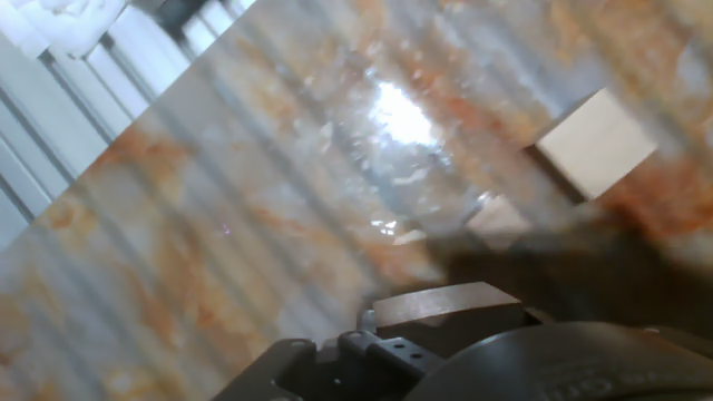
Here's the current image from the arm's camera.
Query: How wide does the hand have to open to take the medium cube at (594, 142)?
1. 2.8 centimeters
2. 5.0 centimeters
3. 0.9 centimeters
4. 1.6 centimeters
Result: 2
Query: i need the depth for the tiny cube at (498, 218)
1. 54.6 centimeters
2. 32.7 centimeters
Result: 2
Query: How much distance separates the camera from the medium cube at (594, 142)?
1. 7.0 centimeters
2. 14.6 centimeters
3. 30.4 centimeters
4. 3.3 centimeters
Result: 3
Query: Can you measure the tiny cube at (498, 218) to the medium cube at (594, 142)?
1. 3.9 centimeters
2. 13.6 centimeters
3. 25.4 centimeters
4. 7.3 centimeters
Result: 4
